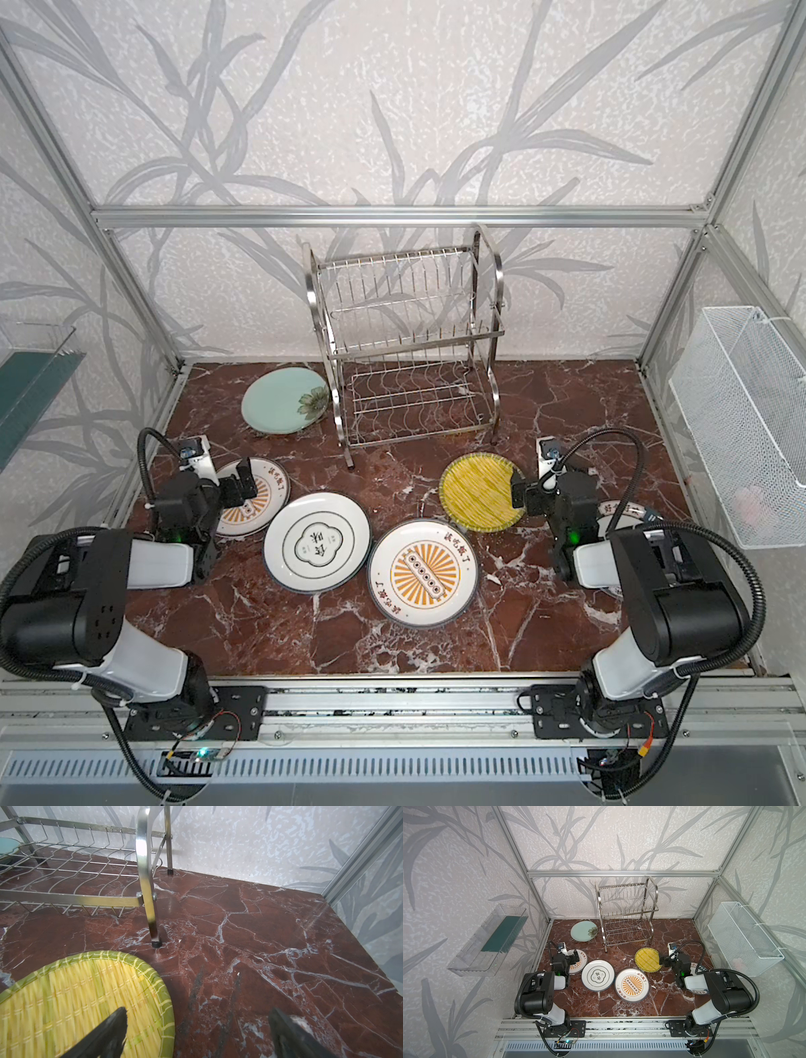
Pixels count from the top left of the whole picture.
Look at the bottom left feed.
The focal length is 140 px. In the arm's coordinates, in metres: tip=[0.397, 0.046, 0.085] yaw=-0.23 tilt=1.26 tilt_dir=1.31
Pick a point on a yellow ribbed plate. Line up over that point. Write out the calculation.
Yellow ribbed plate: pixel (76, 1002)
Spot straight below the gripper: (187, 1041)
Offset right in the image ≈ -0.124 m
Offset up in the image ≈ 0.030 m
Image right, in the arm's axes = (cos(yaw), sin(yaw)) = (cos(-0.23), sin(-0.23)) = (0.974, -0.228)
Image up, in the arm's axes = (-sin(yaw), cos(yaw)) = (0.228, 0.974)
Move = offset right · image right + offset up · image up = -0.124 · (0.974, -0.228) + 0.030 · (0.228, 0.974) = (-0.114, 0.057) m
Goal = tip + move = (0.397, 0.046) + (-0.114, 0.057) = (0.283, 0.103) m
Length of the move = √((-0.114)² + 0.057²) = 0.127 m
Lined up before moving (within 0.02 m)? 0.127 ≥ 0.02, so no
